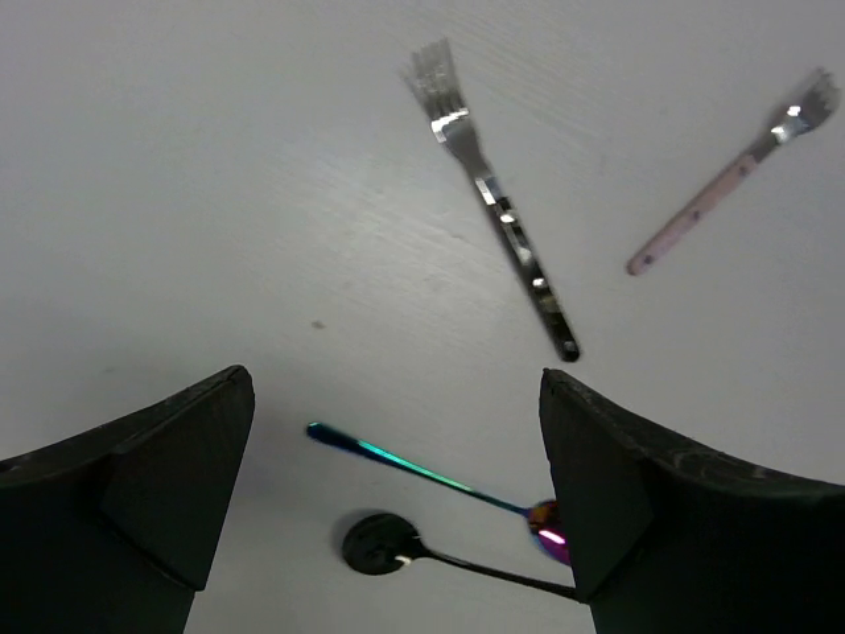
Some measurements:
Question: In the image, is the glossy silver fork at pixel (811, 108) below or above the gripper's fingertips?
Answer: above

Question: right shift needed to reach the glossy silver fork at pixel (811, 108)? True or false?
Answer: true

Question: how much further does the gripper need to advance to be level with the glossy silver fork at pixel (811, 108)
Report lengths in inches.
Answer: 10.5 in

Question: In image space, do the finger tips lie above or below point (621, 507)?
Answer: above

